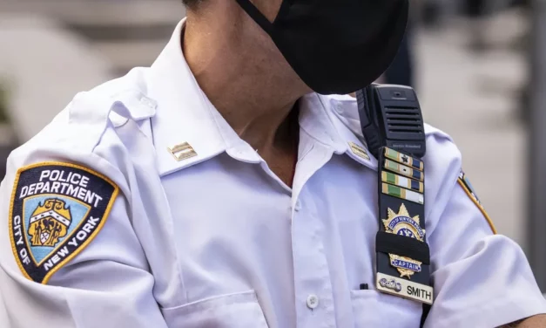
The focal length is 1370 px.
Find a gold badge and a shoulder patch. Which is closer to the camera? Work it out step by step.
Gold badge: at (406, 230), depth: about 120.9 cm
Shoulder patch: at (56, 215), depth: about 107.6 cm
Comparison: 107.6 < 120.9
Closer: shoulder patch
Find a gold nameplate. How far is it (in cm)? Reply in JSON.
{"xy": [404, 288], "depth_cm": 119.2}
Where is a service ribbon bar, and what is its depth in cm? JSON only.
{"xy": [401, 181], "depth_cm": 122.1}
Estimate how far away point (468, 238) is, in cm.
124.0
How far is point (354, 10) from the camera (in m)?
1.186
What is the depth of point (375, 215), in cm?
121.3
